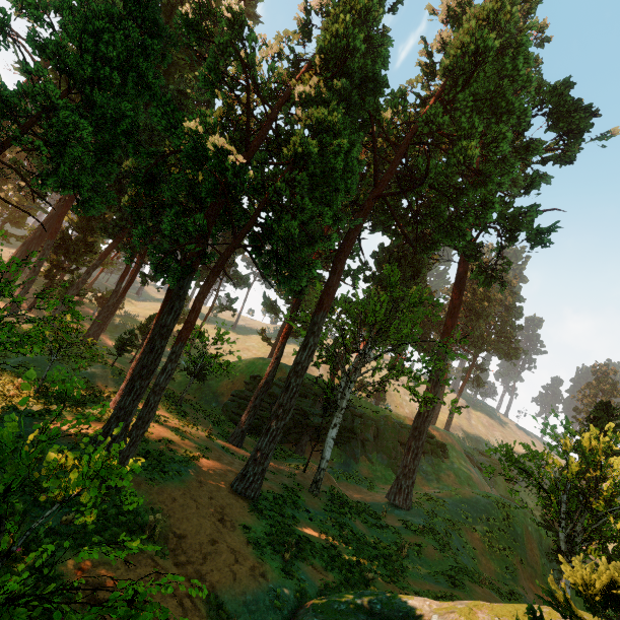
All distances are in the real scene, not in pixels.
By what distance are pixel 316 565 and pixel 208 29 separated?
2768cm

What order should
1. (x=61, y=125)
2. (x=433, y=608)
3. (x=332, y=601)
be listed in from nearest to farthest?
(x=433, y=608) < (x=332, y=601) < (x=61, y=125)

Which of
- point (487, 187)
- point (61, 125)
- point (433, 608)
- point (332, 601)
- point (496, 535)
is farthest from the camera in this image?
point (496, 535)

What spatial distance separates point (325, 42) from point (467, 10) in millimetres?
15360

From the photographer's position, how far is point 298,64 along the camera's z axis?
963 inches

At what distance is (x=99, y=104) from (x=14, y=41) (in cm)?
328

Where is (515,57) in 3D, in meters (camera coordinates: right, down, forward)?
(12.89, -15.80, 20.67)

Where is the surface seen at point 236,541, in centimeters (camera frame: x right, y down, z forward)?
(-284, 899, 1245)

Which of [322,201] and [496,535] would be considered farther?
[496,535]

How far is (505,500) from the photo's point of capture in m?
31.1

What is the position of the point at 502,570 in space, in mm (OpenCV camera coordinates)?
(15102, 20446, 25258)

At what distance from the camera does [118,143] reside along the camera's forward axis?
16.7 meters

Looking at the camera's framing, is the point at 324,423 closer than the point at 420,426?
No

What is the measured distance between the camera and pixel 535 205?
25.2 meters

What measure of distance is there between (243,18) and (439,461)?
4587 centimetres

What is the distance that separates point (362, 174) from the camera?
3401 centimetres

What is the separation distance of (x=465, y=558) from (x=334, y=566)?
1638 centimetres

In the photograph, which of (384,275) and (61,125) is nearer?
(61,125)

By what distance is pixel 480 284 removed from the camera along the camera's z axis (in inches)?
1053

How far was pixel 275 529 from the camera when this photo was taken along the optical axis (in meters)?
14.7

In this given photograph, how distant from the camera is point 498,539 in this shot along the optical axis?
27001 millimetres

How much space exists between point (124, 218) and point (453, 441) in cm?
5113

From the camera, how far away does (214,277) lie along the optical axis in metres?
15.1
